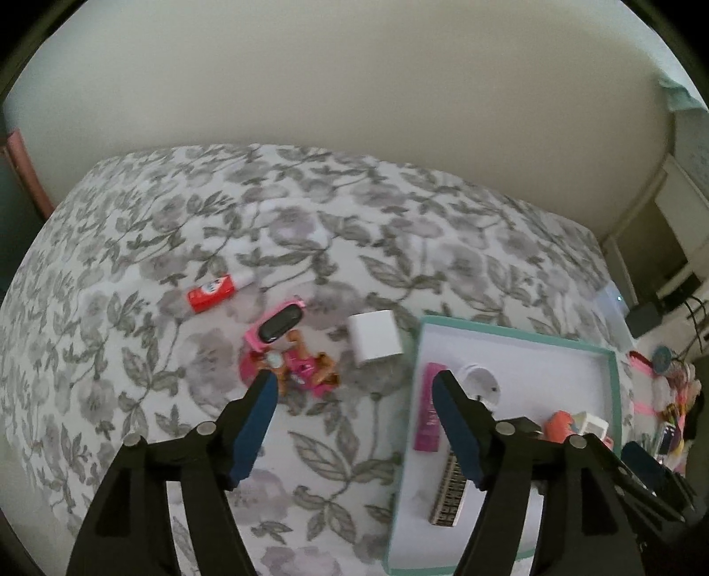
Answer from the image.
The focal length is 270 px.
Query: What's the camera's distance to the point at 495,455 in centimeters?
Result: 6.5
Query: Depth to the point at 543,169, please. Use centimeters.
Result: 37.1
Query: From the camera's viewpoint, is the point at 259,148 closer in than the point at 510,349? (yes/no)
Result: No.
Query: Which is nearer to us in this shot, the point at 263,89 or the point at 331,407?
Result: point at 331,407
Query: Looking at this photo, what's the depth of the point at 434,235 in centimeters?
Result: 33.0
